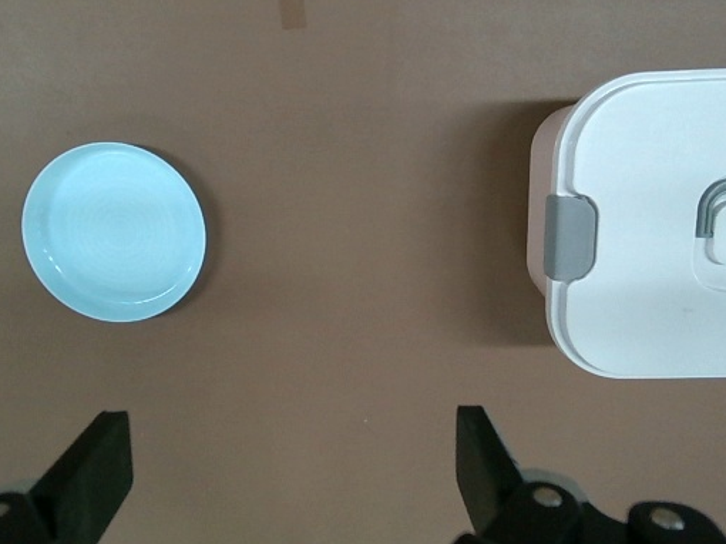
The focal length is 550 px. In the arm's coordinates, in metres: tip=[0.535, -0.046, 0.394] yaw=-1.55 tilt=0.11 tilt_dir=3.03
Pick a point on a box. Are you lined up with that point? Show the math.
Box: at (671, 221)
Spot straight below the gripper: (327, 194)
Offset right in the image: about 0.257 m
Offset up in the image: about 0.003 m
Image right, in the arm's axes = (cos(yaw), sin(yaw)) = (cos(-1.55), sin(-1.55)) = (0.021, -1.000)
Image up, in the arm's axes = (-sin(yaw), cos(yaw)) = (1.000, 0.021)
Move = offset right * image right + offset up * image up = 0.257 * (0.021, -1.000) + 0.003 * (1.000, 0.021) = (0.008, -0.257) m
Goal = tip + move = (0.535, -0.046) + (0.008, -0.257) = (0.543, -0.303) m
Distance to move = sqrt(0.008^2 + (-0.257)^2) = 0.257 m
Lined up (within 0.02 m)? 0.257 >= 0.02, so no
